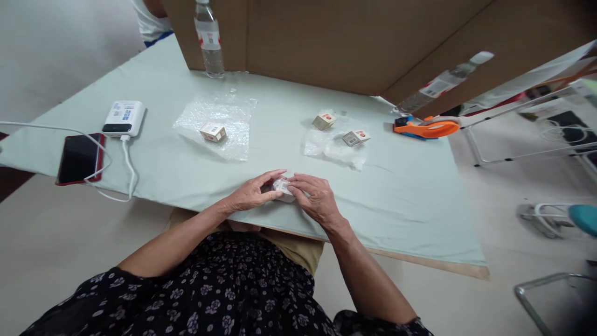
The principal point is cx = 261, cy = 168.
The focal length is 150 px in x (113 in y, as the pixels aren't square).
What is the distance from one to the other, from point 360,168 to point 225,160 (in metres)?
0.374

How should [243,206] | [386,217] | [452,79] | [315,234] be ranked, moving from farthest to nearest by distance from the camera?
1. [452,79]
2. [386,217]
3. [315,234]
4. [243,206]

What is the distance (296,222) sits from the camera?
33.7 centimetres

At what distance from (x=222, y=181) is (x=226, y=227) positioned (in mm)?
244

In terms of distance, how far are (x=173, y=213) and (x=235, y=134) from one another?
0.373 meters

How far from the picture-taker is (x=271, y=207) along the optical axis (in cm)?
34.2

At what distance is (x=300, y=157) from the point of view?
1.368ft

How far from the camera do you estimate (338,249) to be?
265 millimetres

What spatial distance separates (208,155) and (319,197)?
29.3 cm

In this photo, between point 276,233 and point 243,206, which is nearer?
point 243,206

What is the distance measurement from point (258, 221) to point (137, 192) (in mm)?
288

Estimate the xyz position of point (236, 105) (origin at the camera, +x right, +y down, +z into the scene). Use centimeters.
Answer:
(-8.2, -27.2, 47.7)

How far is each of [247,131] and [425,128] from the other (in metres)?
0.585

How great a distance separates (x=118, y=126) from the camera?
36.7 centimetres

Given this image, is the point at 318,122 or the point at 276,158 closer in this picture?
the point at 276,158

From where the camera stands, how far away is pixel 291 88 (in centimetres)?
55.7

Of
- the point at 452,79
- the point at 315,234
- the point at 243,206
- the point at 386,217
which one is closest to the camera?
the point at 243,206

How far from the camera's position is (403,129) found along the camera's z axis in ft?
1.638

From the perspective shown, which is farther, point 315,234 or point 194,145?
point 194,145

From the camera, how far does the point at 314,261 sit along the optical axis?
0.378 metres

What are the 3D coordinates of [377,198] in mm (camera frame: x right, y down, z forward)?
(310, 103, 391)

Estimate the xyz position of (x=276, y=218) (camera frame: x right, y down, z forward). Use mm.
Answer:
(35, 150, 336)

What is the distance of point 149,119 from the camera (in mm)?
424
